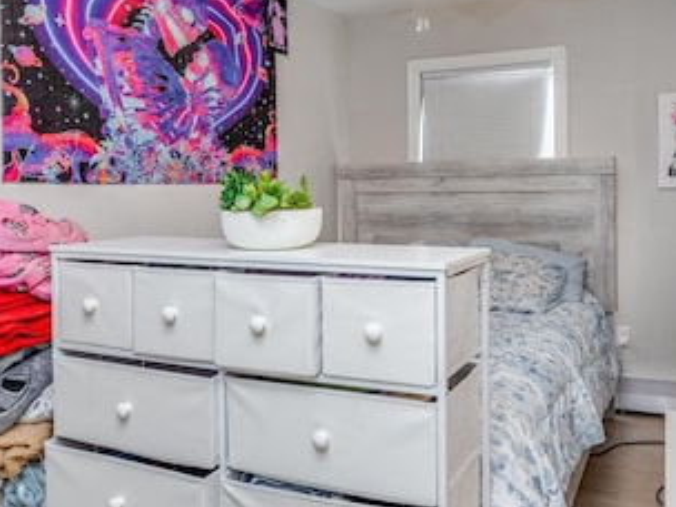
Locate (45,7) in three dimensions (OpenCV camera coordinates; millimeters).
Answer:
(-984, -850, 2234)

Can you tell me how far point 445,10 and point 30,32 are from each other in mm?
2422

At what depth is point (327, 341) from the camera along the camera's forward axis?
1.35 meters

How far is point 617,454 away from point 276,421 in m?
2.24

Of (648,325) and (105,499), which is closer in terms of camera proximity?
(105,499)

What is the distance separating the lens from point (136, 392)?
1.61m

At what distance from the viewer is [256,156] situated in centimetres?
330

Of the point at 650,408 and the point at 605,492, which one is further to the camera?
the point at 650,408

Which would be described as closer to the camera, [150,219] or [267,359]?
[267,359]

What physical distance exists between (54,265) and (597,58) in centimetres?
296

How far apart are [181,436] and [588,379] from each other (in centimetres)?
180

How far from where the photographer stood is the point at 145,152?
105 inches

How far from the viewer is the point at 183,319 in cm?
153

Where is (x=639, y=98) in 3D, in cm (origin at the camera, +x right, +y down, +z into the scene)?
(169, -86, 324)

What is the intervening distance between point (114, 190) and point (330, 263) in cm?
152

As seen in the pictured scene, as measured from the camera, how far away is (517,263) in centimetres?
322

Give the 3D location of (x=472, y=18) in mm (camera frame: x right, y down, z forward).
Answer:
(837, -1453, 3680)

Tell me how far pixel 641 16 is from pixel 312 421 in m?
3.01

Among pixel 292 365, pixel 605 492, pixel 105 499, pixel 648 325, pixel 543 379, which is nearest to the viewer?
pixel 292 365

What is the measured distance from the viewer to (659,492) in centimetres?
260

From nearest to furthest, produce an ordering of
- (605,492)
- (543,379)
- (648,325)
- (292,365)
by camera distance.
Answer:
(292,365)
(543,379)
(605,492)
(648,325)

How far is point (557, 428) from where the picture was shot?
206cm

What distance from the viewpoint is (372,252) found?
1.44 m
